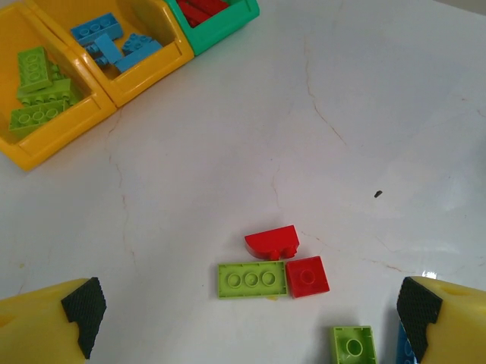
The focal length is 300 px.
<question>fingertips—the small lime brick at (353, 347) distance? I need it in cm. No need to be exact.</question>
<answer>20 cm in a straight line.</answer>
